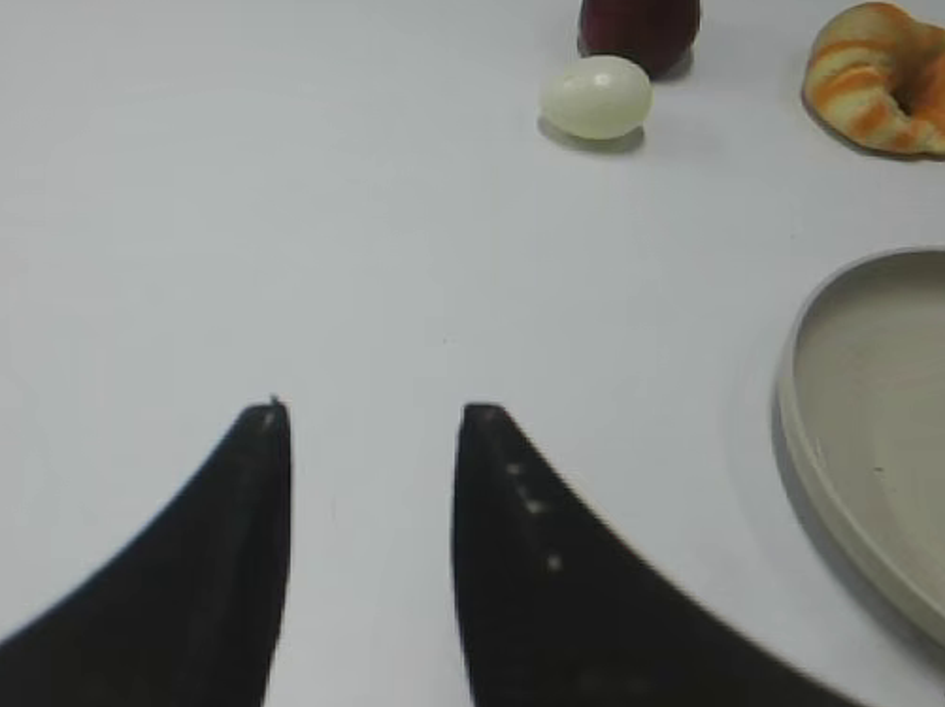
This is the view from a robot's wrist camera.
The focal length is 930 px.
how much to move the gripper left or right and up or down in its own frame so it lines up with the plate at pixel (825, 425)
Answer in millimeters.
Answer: The sideways and vertical offset from the gripper's axis to the plate at pixel (825, 425) is 182 mm right and 130 mm down.
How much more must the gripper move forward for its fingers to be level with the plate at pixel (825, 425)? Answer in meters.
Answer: The remaining forward travel before the fingers are even with the plate at pixel (825, 425) is 0.218 m.
